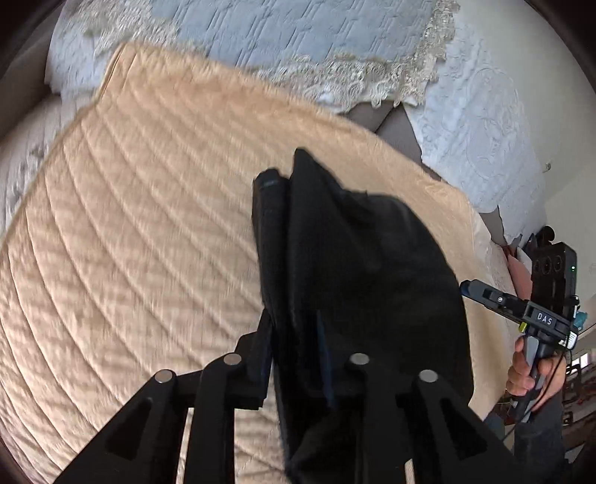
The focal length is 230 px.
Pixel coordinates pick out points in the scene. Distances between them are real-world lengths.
* **distance between the spot at (455, 144) and the spot at (249, 247):** 0.561 m
* **dark cloth garment position in the image:** (354, 261)
